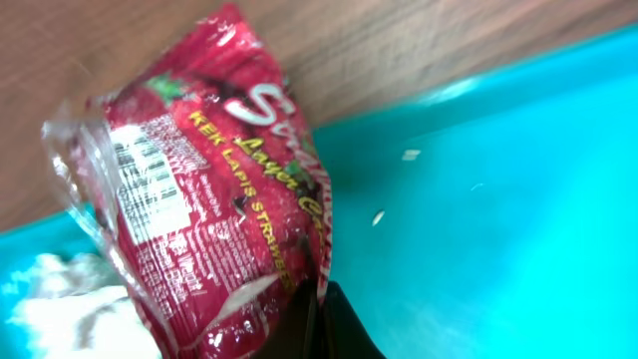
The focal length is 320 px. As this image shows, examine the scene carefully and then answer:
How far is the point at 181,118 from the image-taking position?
114 millimetres

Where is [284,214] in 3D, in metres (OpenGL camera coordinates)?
(-0.011, -0.011, -0.105)

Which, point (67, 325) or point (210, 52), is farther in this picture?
point (67, 325)

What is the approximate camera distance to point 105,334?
0.153m

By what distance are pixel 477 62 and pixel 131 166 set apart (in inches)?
5.27

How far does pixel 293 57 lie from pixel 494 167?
0.313 feet

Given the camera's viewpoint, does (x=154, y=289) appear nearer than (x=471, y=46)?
Yes

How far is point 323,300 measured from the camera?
0.254 ft

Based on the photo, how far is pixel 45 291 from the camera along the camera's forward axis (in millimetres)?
169

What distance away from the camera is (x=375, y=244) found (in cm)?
14.2

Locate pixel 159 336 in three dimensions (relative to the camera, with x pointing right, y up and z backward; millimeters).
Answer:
(-50, -49, -101)

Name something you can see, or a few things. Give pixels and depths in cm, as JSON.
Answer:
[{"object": "red crinkled snack wrapper", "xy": [200, 179], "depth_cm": 10.7}, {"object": "crumpled white tissue", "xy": [60, 314], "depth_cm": 16.4}]

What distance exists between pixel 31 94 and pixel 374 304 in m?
0.205

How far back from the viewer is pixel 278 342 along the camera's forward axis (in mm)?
59

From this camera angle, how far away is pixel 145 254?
0.103 m

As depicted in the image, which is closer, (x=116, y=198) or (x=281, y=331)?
(x=281, y=331)

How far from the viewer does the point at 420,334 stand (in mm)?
143
